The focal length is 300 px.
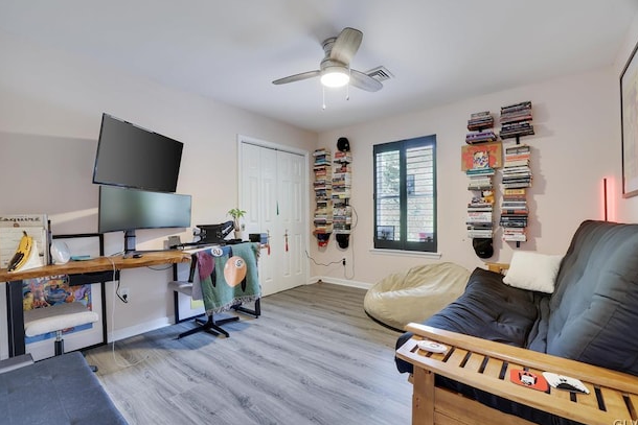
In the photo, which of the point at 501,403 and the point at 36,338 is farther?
the point at 36,338

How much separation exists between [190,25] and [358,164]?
2.91 m

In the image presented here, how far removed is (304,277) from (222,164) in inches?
86.8

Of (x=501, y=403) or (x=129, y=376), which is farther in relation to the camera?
(x=129, y=376)

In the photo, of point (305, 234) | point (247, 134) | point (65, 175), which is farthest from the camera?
point (305, 234)

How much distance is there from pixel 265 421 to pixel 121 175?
6.90ft

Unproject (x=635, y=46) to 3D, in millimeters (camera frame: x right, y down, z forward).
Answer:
(2160, -1135, 2049)

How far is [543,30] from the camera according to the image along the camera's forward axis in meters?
2.19

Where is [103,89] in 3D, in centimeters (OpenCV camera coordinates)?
(-190, -108, 258)

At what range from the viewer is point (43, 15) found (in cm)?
196

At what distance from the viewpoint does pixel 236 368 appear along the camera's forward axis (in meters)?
2.15

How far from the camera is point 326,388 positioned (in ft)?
6.19

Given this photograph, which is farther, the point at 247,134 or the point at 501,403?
the point at 247,134

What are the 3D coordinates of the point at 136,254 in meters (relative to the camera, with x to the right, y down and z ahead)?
(-1.58, 0.36, 2.54)

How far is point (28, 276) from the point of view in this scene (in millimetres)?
1741

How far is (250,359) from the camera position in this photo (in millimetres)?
2273

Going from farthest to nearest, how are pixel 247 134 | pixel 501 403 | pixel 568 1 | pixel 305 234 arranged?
pixel 305 234 → pixel 247 134 → pixel 568 1 → pixel 501 403

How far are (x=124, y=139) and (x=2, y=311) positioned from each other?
1.49 metres

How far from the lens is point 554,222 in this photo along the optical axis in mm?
3057

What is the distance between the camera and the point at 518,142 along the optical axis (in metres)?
3.23

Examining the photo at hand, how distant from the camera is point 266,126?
13.3 feet

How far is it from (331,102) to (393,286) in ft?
7.58

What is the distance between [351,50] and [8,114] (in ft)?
8.32
